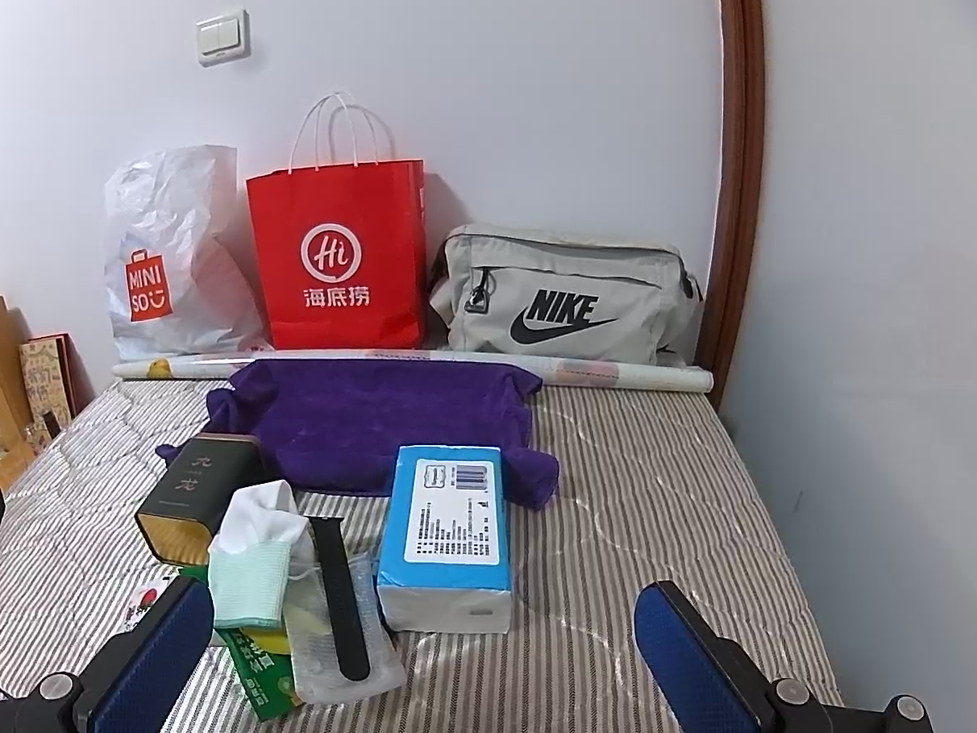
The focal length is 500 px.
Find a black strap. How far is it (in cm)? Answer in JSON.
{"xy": [326, 529], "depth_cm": 37.0}
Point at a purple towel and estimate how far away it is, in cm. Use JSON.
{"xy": [331, 423], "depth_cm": 57.4}
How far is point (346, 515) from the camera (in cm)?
45.8
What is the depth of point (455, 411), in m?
0.589
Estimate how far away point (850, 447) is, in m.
0.426
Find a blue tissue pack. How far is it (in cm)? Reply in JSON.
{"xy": [443, 554], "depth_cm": 33.6}
